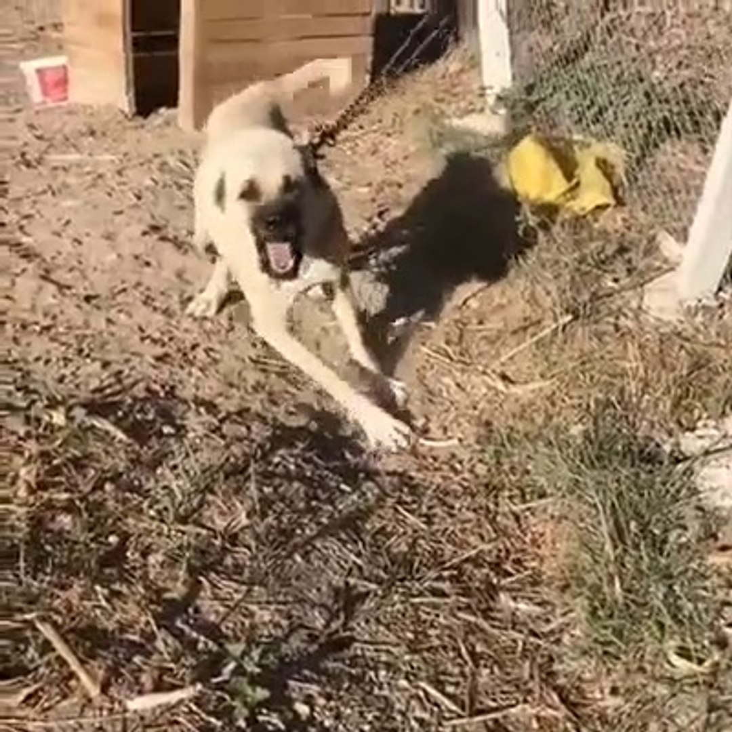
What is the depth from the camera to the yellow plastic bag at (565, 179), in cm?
504.3
